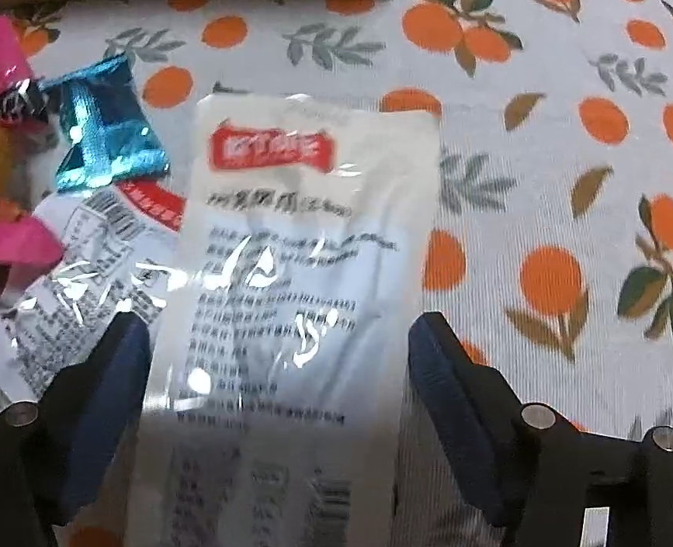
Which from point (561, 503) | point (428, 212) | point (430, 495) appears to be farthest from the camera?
point (428, 212)

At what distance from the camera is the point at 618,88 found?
15.4 centimetres

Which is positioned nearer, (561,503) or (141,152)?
(561,503)

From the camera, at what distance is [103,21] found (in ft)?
0.57

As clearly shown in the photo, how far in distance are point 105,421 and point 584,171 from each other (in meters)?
0.15

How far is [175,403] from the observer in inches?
4.42

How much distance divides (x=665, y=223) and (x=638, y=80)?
2.50 inches

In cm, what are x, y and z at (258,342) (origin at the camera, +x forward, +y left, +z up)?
(11.7, 1.9, -1.7)

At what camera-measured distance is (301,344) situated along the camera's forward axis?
11.7 cm

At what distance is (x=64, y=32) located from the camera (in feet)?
0.57

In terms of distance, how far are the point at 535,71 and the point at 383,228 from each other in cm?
9.3

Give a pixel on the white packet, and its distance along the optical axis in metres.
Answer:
[289, 305], 0.120 metres

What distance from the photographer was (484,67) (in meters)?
0.16

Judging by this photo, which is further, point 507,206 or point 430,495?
point 507,206

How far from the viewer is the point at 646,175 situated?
14.3cm

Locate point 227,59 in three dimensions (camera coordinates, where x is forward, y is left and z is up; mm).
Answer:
(162, 40, 79)

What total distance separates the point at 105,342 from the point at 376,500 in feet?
0.25

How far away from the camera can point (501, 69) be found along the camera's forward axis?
158 millimetres
